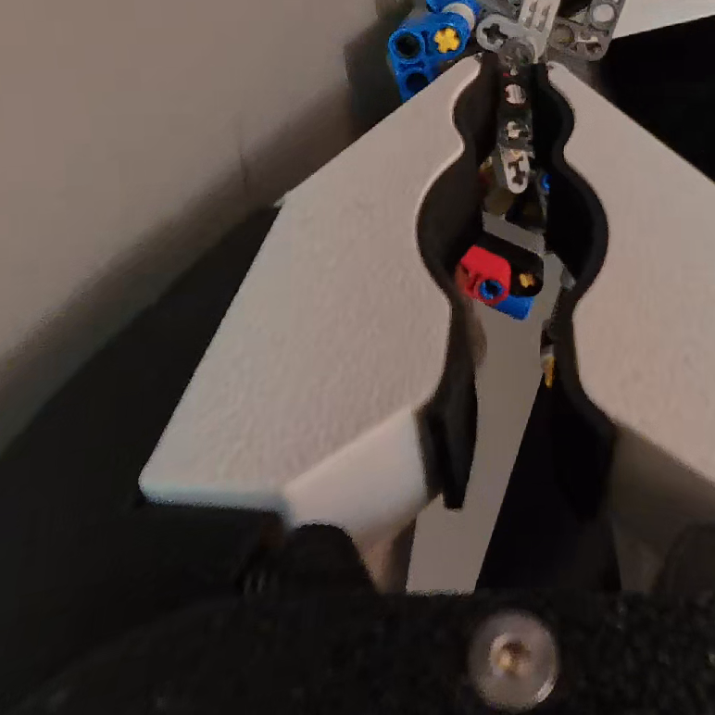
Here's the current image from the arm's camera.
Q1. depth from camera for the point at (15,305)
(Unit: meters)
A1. 0.100 meters

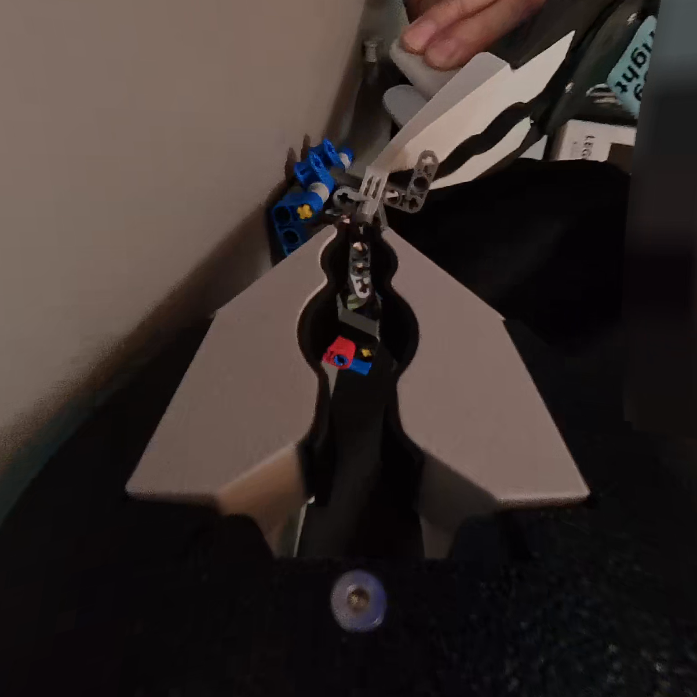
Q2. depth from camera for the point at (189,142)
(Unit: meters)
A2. 0.097 meters

